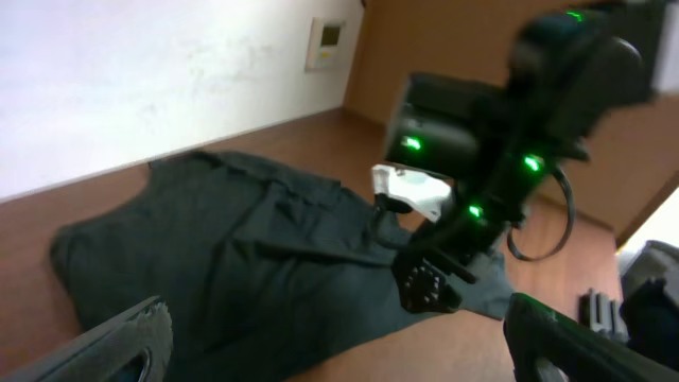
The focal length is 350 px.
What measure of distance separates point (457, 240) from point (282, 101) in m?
0.679

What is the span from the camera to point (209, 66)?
2.122 feet

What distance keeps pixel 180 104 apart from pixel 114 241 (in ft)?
0.963

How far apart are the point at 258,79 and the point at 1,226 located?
507 millimetres

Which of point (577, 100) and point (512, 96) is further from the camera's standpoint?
point (512, 96)

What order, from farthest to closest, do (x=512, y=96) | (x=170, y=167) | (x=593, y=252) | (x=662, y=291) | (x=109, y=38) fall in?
(x=593, y=252) > (x=170, y=167) > (x=109, y=38) > (x=662, y=291) > (x=512, y=96)

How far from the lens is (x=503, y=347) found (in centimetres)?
44.2

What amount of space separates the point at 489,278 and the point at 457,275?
11.93 inches

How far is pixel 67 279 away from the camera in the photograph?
0.388m

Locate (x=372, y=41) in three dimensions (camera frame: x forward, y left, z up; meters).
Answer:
(0.987, -0.091, 0.430)

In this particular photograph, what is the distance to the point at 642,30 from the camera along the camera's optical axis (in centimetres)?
19.3

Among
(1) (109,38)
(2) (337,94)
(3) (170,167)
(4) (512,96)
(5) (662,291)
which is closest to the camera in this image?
(4) (512,96)

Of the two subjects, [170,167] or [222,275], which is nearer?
[222,275]

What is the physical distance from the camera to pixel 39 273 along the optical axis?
39.3 cm

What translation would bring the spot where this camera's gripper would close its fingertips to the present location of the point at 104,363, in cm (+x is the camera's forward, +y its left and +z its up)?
(-2.6, 4.7, -0.1)

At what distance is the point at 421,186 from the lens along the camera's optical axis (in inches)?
13.23

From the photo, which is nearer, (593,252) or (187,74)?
(187,74)

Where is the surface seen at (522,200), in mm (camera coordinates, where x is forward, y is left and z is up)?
(263, -139, -6)

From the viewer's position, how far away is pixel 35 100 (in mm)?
451

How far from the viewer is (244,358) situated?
35.8cm

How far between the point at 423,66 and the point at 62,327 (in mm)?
909

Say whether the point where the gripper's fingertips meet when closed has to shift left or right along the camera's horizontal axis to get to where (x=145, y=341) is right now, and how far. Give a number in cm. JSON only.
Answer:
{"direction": "left", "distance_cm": 4.7}

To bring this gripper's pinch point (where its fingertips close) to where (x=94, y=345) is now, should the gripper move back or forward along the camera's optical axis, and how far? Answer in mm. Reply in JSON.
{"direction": "back", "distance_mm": 28}

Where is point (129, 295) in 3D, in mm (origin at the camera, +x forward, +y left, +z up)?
(385, 238, -117)

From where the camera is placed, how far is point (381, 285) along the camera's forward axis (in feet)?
1.601

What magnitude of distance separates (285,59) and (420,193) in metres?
0.603

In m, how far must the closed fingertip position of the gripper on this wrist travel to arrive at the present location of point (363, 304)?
0.378
